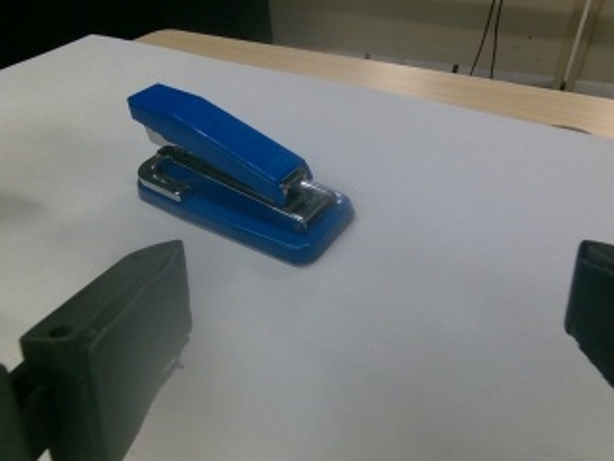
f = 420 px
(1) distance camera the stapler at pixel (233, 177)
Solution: About 0.225m.
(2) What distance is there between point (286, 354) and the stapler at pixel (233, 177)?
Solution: About 0.100m.
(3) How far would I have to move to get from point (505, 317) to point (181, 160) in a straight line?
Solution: About 0.187m.
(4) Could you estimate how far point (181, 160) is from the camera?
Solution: About 0.242m.
